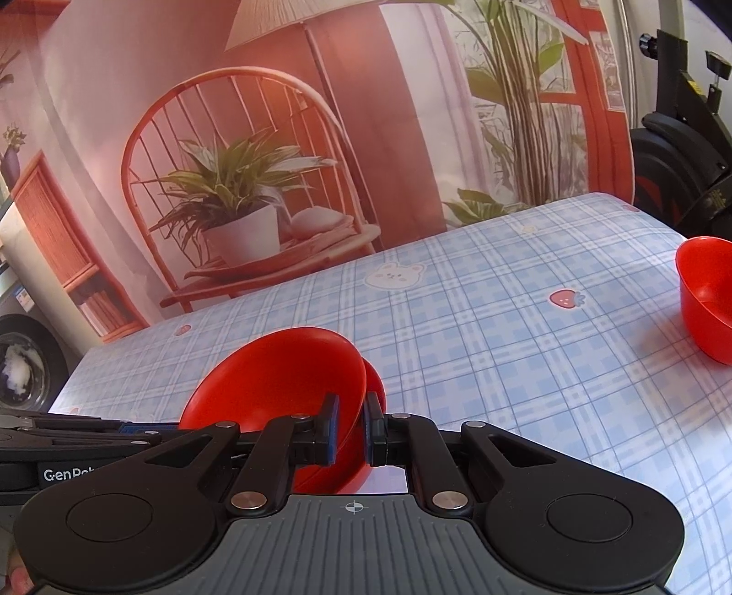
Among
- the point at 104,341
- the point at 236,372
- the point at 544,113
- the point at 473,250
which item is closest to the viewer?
the point at 236,372

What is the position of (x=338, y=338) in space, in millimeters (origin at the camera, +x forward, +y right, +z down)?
(174, -6, 10)

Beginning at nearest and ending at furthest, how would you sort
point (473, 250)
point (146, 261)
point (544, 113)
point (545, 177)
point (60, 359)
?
point (473, 250) → point (544, 113) → point (545, 177) → point (146, 261) → point (60, 359)

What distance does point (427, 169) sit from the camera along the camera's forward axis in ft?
1.640

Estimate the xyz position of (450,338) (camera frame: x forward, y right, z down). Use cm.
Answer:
(26.0, 7.8, 1.5)

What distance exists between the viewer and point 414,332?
0.922 ft

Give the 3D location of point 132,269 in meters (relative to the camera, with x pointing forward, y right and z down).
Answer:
(0.599, -0.452, -0.102)

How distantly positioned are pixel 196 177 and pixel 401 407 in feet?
1.604

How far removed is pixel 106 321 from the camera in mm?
676

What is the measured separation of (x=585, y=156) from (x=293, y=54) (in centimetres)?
49.7

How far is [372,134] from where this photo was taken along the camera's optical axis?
46.5 centimetres

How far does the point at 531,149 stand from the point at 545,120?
0.195 ft

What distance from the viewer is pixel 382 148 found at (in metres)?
0.479

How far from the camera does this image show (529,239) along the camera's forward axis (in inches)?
12.77

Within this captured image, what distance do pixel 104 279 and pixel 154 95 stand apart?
41.0cm

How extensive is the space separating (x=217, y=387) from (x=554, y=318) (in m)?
0.244

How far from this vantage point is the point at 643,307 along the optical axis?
0.199 metres

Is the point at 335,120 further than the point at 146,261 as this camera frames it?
No

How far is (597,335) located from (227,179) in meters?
0.535

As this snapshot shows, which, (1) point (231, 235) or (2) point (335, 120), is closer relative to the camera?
(2) point (335, 120)

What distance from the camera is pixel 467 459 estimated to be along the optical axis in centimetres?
8.0

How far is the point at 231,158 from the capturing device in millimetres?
475

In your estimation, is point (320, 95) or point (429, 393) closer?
point (429, 393)
